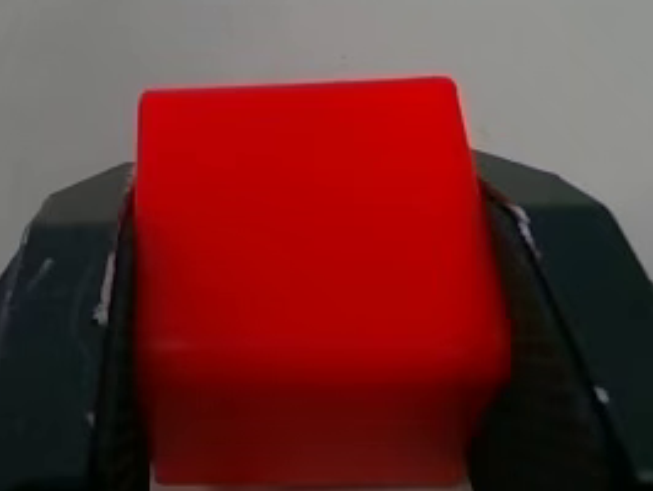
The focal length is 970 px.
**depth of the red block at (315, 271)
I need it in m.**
About 0.078 m.

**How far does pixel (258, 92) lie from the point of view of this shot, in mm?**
Roughly 87 mm.

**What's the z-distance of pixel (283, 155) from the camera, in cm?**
Estimated at 8.3 cm.

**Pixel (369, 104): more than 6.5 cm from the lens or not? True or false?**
true

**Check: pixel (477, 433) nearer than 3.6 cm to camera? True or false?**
false

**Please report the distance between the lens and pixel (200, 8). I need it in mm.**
It's roughly 139 mm from the lens.

